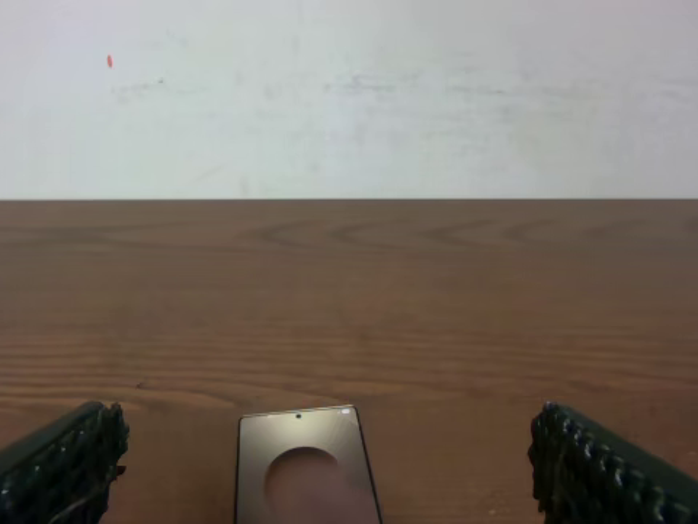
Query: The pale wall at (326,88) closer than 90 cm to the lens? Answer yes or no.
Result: Yes.
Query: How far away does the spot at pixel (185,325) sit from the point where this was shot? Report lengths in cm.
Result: 38.3 cm.
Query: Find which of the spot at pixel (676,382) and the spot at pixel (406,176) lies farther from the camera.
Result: The spot at pixel (406,176).
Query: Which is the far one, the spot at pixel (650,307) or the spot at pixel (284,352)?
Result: The spot at pixel (650,307).
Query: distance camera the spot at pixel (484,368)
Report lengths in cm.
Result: 35.8 cm.
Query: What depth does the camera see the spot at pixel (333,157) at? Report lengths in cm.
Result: 59.7 cm.
